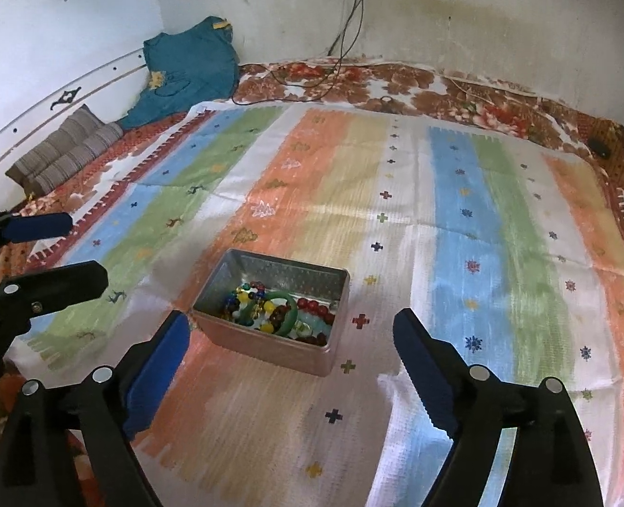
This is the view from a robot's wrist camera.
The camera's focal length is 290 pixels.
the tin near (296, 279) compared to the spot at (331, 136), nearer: The tin near (296, 279).
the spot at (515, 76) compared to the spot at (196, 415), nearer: The spot at (196, 415).
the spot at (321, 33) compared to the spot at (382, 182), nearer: The spot at (382, 182).
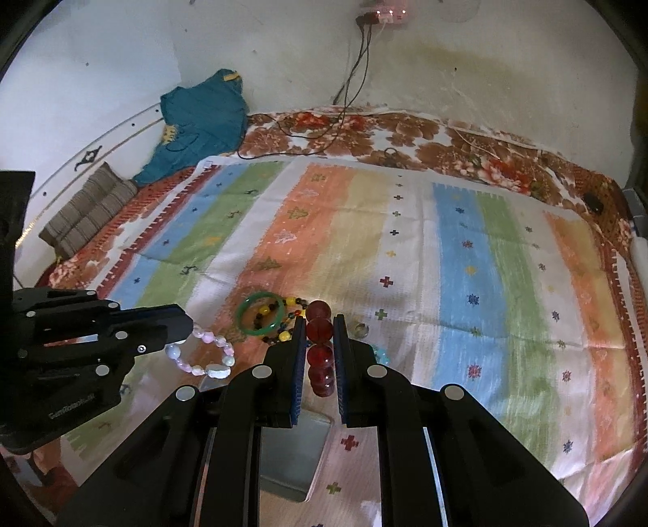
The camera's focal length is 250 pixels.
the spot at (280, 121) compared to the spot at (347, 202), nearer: The spot at (347, 202).
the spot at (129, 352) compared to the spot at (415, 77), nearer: The spot at (129, 352).
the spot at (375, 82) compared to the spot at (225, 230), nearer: The spot at (225, 230).
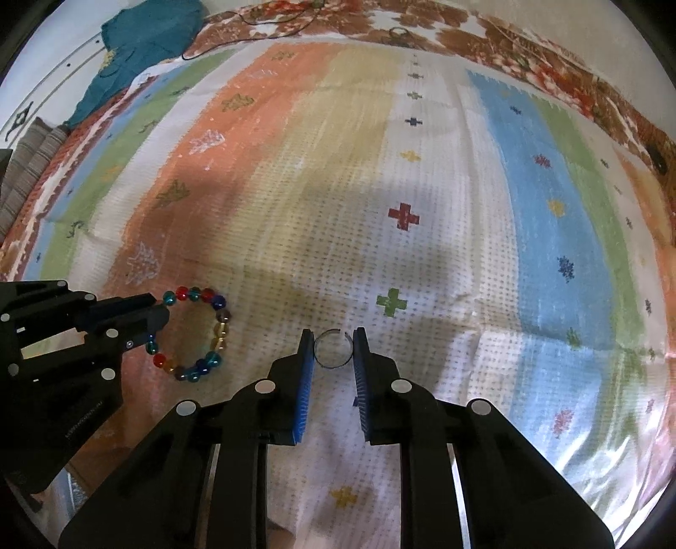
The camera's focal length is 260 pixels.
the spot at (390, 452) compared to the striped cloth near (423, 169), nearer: The spot at (390, 452).
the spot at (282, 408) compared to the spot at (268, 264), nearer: The spot at (282, 408).
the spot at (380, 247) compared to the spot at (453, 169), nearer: The spot at (380, 247).
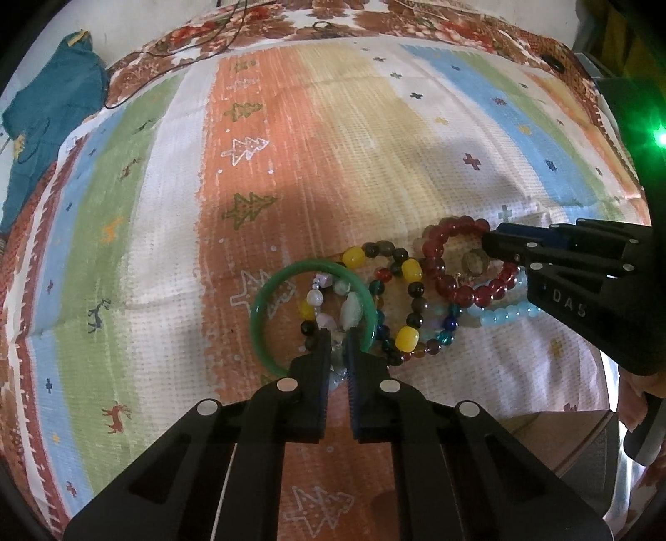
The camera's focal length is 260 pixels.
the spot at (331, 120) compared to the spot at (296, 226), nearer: The spot at (296, 226).
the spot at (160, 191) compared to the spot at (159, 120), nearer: The spot at (160, 191).
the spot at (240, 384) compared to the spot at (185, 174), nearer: The spot at (240, 384).
